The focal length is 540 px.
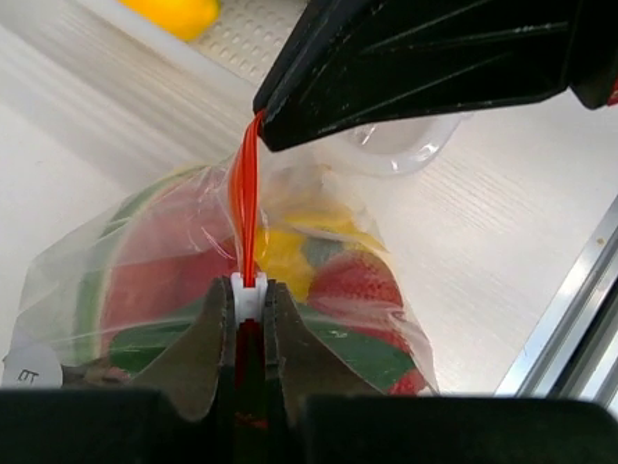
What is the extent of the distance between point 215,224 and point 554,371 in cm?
30.0

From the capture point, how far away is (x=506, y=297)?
1.261ft

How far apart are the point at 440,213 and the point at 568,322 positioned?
0.11 metres

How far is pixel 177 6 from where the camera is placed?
1.180ft

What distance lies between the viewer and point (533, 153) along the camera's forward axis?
0.42 meters

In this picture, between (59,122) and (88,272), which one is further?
(59,122)

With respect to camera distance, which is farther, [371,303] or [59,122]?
[59,122]

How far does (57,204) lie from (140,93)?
4.13 inches

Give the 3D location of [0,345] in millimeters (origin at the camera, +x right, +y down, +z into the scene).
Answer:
(-205, 75, 343)

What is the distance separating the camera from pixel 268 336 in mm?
110

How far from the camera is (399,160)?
293 mm

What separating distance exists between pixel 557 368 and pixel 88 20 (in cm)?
43.4

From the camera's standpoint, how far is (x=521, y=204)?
0.41 meters

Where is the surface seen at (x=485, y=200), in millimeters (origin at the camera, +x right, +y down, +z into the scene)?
(127, -23, 403)

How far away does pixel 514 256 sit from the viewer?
1.290ft

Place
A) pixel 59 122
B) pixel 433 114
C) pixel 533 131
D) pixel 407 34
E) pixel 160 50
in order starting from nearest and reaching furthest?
pixel 407 34 → pixel 433 114 → pixel 160 50 → pixel 59 122 → pixel 533 131

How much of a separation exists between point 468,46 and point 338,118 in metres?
0.04

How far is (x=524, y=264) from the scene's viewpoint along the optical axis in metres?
0.39

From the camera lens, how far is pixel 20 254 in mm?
360

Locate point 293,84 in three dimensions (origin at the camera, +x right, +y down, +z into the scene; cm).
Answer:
(-0.4, -3.9, 14.2)

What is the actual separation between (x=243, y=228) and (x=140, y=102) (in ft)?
0.96

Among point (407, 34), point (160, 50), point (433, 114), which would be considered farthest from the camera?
point (160, 50)

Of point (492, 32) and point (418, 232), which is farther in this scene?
point (418, 232)
